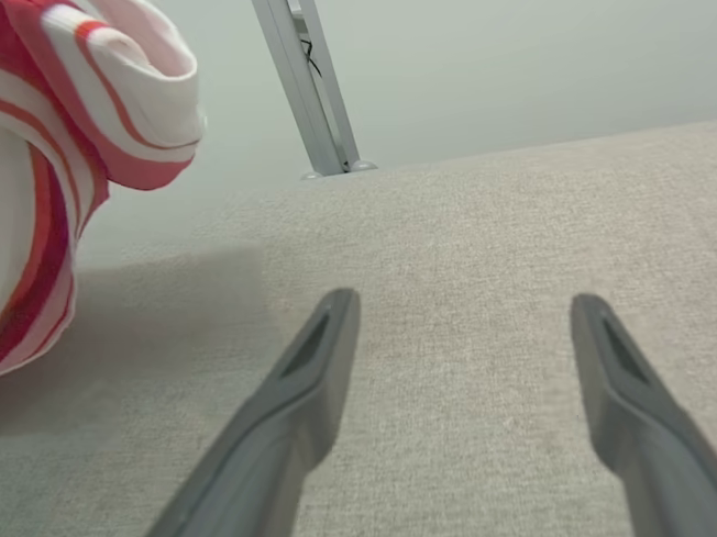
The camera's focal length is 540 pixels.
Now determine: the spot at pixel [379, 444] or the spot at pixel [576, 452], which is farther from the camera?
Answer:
The spot at pixel [379, 444].
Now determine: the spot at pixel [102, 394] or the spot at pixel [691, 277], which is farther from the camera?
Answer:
The spot at pixel [102, 394].
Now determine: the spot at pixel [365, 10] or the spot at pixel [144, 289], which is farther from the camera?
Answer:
The spot at pixel [365, 10].
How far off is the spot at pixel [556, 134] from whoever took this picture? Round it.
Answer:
26 inches.
